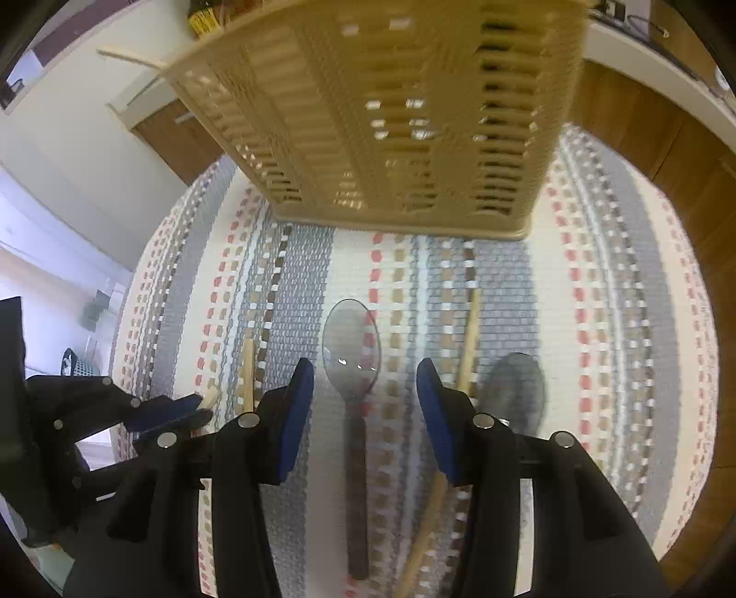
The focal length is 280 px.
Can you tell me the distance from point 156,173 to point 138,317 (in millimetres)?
477

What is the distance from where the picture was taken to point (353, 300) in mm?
181

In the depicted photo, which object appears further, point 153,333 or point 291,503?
point 153,333

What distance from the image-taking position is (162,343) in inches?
8.41

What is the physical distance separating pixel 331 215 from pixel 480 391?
150 mm

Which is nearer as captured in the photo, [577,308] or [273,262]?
[577,308]

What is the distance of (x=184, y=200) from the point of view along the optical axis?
0.922 feet

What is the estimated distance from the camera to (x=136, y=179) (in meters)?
0.437

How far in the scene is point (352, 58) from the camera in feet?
0.253

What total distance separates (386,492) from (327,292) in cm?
13.2

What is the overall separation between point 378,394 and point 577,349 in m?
0.124

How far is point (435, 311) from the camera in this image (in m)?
0.165

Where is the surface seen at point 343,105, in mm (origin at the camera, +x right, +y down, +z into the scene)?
(-10, -84, 101)

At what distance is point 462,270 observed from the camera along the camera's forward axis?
0.555 ft

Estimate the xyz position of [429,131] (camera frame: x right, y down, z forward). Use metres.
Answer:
(0.028, -0.075, 0.108)

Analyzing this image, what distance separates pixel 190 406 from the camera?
0.540 ft

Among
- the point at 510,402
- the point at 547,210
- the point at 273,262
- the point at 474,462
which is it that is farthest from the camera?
the point at 273,262
